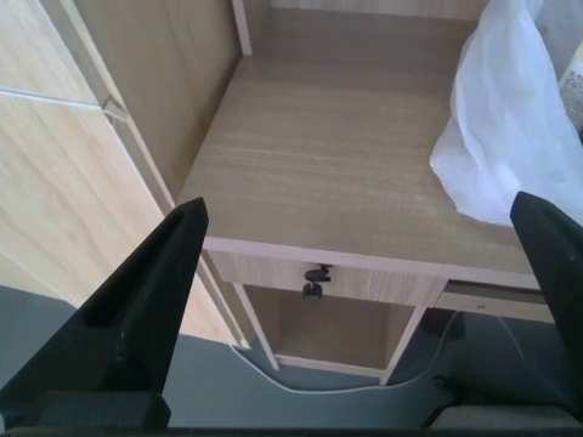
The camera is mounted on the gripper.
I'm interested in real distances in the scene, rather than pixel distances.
[request] Next, the distance between point (457, 407) and point (565, 21). Tell me briefly.
[reply] 0.837 meters
[request] Next, the distance between point (298, 382) and point (38, 131). Tell me briefly.
[reply] 0.806 meters
[request] Next, the distance between point (180, 109) and point (228, 372). Tell me briefly.
[reply] 0.754 meters
[request] For this image, is point (228, 372) less than 0.4 meters away from the camera? Answer yes or no.
[reply] No
[request] Of point (298, 382) and point (180, 109), which lies nearer to the camera? Tell me briefly.
[reply] Going with point (180, 109).
[request] What's the camera's distance to point (565, 21)? Tell me briefly.
[reply] 0.477 meters or so.
